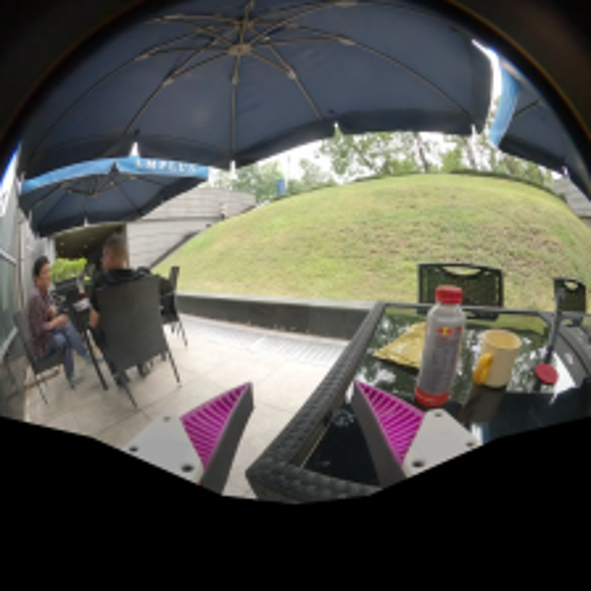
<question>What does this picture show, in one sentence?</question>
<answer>It shows a gripper's wide-angle view of an outdoor seating area with umbrellas, a table with drinkware on it, and a grassy hill beyond.</answer>
<question>is the camera less than 4 m away from the point at 159,162
(Y/N)</question>
<answer>Y</answer>
<question>For this image, determine the depth of the wicker desk at 312,428. In meters, please.</question>
<answer>In camera coordinates, the wicker desk at 312,428 has a depth of 0.27 m.</answer>
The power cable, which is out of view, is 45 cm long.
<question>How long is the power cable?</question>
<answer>45 cm</answer>
<question>Please compare the patio floor at 212,370 and the point at 346,315 and say which is nearer to the camera.</question>
<answer>Between the patio floor at 212,370 and the point at 346,315, the one that comes first in depth is the patio floor at 212,370.</answer>
<question>Work out how far the point at 402,397 is from the camera's viewpoint. In meters, please.</question>
<answer>The point at 402,397 has a depth from the camera of 0.32 m.</answer>
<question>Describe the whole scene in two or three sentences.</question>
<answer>An outdoor patio with dark umbrellas overhead sits beside a grassy slope with trees behind it. Two people sit on chairs at the left, while a dark glass-topped table at the right holds a bottle with a red cap, a mug and a few other items. Two gripper fingers with magenta ridged pads reach in from the bottom.</answer>
